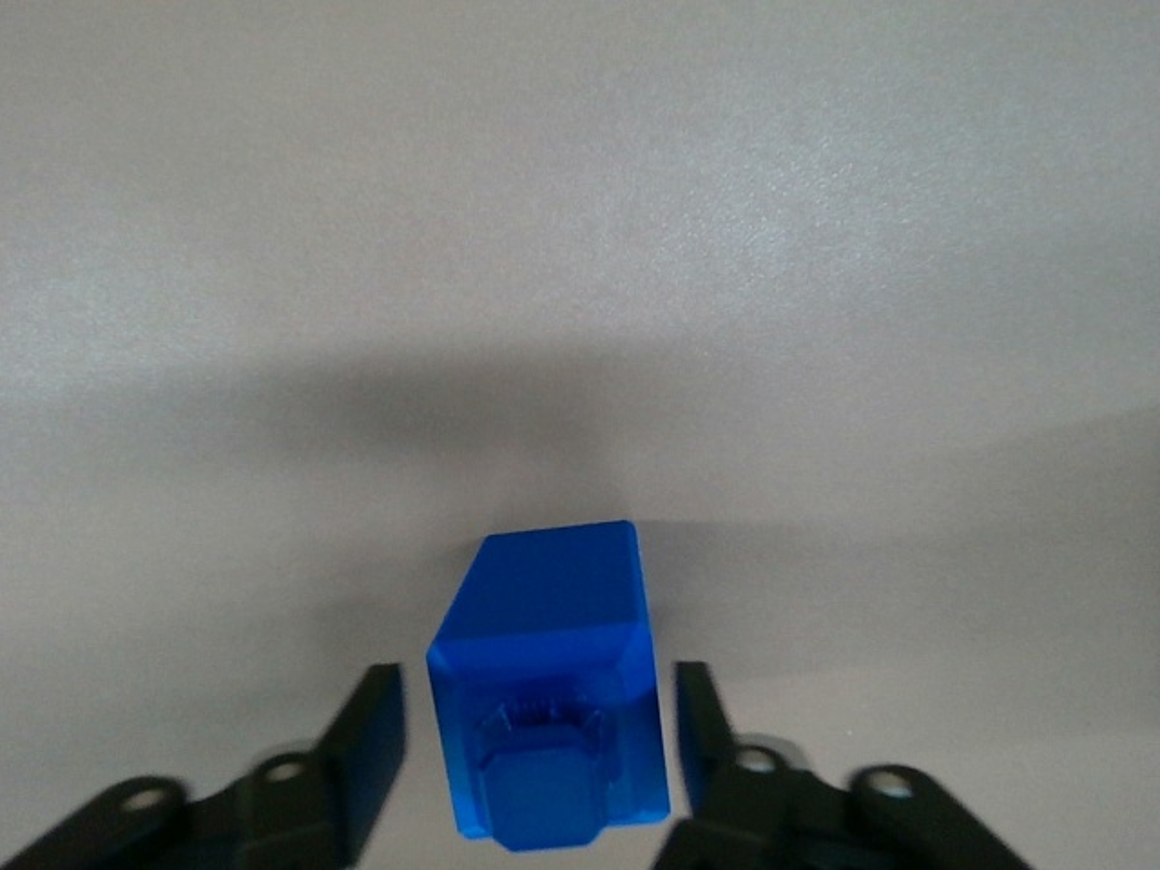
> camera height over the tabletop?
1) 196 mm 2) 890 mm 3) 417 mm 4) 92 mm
1)
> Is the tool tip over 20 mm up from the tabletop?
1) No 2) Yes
2)
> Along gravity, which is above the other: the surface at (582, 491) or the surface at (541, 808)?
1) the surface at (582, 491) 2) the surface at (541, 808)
2)
